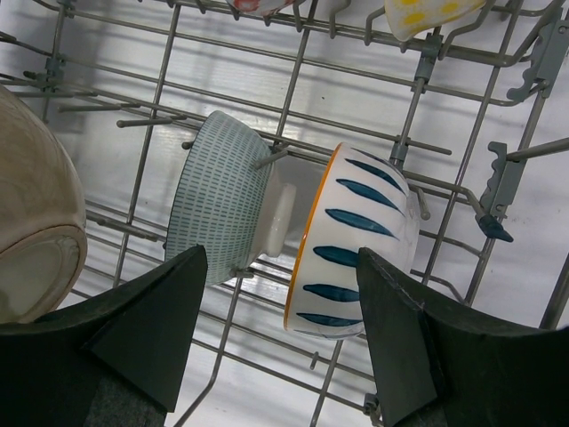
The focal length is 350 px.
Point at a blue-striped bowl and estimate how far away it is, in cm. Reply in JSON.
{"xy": [360, 209], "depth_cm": 15.0}
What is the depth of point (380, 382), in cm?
10.7
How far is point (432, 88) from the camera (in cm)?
24.0
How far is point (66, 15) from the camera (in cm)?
30.5
